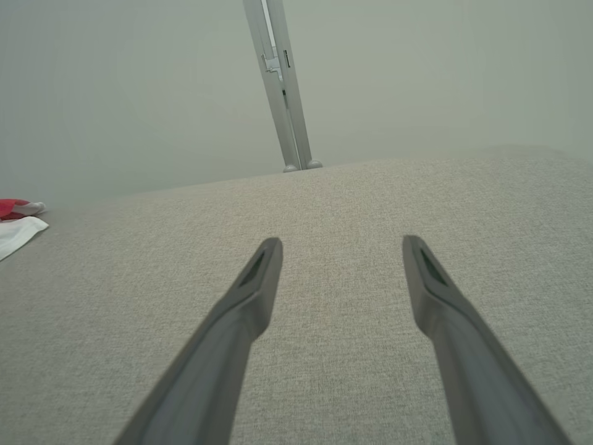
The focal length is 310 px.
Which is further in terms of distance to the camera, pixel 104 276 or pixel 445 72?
pixel 445 72

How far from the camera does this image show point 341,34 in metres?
0.609

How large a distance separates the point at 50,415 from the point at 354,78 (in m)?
0.689

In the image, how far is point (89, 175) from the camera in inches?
31.24

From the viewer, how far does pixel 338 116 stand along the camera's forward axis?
27.46 inches

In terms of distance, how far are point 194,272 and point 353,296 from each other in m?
0.147

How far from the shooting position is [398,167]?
38.5 cm

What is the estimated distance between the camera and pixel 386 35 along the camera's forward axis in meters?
0.602

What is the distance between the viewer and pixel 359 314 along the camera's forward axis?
0.695 feet

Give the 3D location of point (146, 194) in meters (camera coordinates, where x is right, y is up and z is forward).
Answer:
(-0.220, 0.040, 0.468)

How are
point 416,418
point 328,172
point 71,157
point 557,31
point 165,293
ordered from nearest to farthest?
point 416,418, point 165,293, point 328,172, point 557,31, point 71,157

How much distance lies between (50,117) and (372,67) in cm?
72.3

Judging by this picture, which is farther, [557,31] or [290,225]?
[557,31]

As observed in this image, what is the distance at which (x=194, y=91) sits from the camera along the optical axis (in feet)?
2.213

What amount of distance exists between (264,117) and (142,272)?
499mm

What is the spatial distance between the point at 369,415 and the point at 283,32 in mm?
665

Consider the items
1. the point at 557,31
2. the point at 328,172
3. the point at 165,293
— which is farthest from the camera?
the point at 557,31

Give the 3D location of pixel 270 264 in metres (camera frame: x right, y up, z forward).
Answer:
(-0.008, -0.013, 0.098)

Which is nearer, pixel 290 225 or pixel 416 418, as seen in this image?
pixel 416 418

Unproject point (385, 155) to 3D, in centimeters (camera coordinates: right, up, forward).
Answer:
(22.1, 16.6, 73.3)

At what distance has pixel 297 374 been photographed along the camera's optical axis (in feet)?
0.623

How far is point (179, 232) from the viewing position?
34.6 cm

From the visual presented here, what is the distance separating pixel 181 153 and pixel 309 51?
0.378 metres
